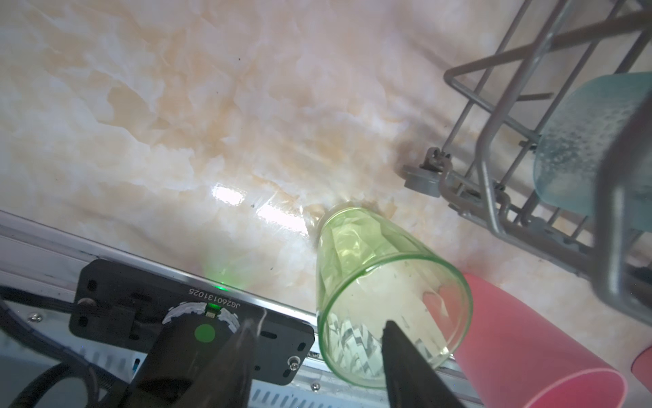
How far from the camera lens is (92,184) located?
16.4 cm

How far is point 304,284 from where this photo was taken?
211 millimetres

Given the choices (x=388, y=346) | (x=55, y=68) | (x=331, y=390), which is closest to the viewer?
(x=388, y=346)

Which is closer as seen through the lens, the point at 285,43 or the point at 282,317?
the point at 285,43

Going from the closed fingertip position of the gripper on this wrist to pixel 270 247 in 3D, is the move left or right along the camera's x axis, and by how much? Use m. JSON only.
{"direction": "left", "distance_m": 0.039}

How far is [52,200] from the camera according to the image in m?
0.164

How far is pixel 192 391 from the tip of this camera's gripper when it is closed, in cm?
4.7

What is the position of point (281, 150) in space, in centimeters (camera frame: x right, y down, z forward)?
(-2.7, -3.8, 17.1)

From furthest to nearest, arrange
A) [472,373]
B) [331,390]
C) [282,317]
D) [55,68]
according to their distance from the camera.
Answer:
[331,390] > [282,317] > [472,373] > [55,68]

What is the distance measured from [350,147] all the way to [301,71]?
6.1 centimetres

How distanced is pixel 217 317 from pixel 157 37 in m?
0.196

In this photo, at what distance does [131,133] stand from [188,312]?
13.7 cm

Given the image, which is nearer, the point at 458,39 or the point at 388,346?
the point at 388,346

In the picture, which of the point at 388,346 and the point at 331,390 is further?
the point at 331,390

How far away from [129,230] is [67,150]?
2.47 inches

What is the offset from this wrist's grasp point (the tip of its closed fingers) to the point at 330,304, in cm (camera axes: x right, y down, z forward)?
(0.7, -0.7, 1.3)

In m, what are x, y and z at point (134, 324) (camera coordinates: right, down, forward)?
(-0.154, 0.095, 0.191)

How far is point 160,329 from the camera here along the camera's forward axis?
0.638ft

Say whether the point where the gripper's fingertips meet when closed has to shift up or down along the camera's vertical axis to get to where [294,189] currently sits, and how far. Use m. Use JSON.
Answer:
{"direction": "up", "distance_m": 0.062}

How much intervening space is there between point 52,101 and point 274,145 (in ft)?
0.465

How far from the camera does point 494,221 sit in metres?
0.097

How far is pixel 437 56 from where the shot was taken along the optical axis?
0.536ft

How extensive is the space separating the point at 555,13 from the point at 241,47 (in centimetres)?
15.2

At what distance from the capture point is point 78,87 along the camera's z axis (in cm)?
14.5

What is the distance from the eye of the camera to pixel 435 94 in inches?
6.75

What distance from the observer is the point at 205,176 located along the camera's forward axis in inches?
6.73

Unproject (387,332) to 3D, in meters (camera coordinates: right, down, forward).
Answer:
(0.028, 0.047, 0.089)
